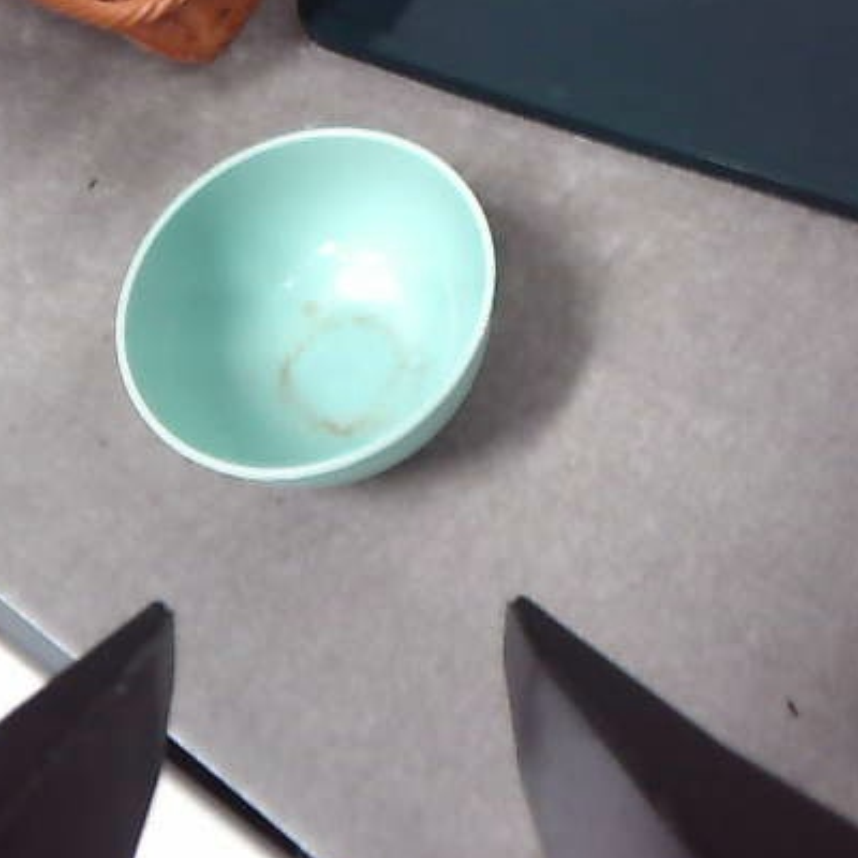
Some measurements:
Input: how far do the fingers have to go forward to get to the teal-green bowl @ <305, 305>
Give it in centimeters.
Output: 23.6 cm
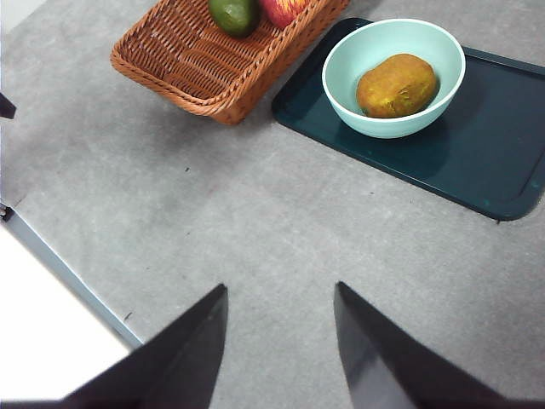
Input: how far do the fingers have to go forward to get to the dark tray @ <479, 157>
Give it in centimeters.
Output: 22.5 cm
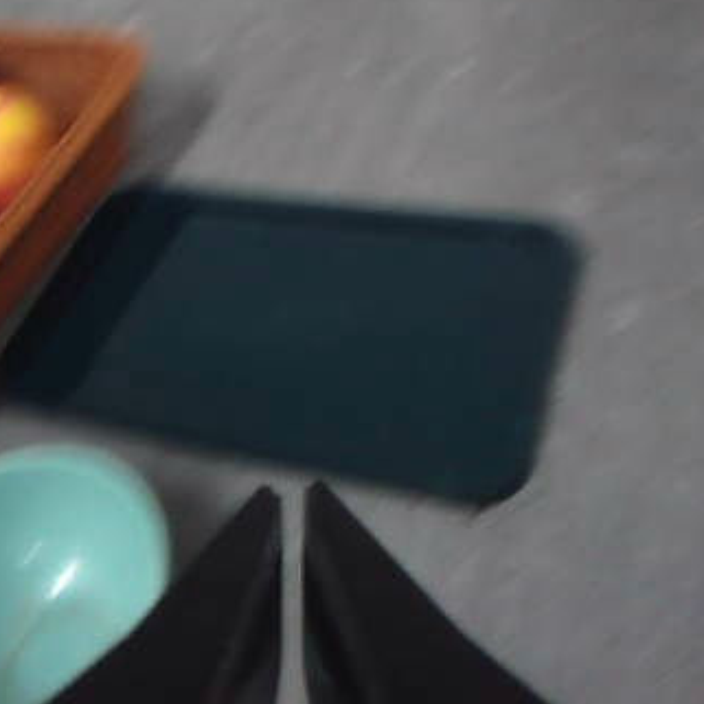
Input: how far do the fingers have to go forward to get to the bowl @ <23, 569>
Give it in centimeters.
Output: 23.3 cm
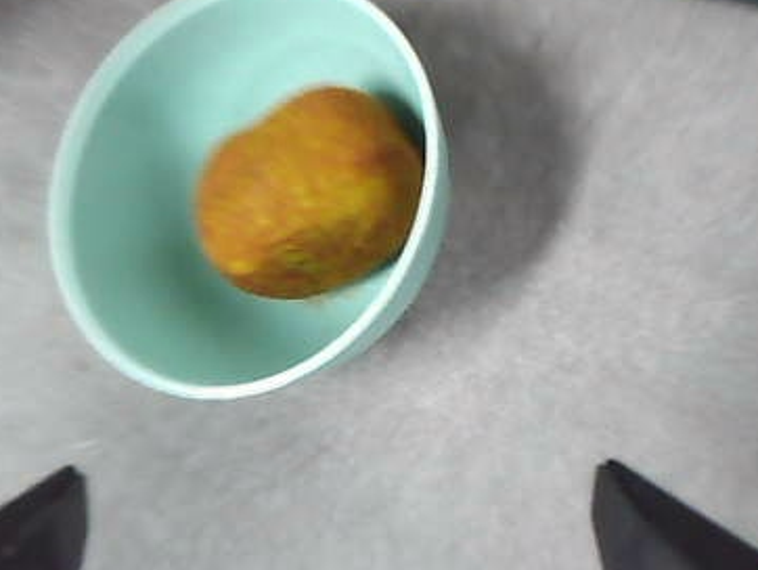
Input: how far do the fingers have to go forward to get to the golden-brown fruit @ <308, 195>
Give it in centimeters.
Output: 14.4 cm
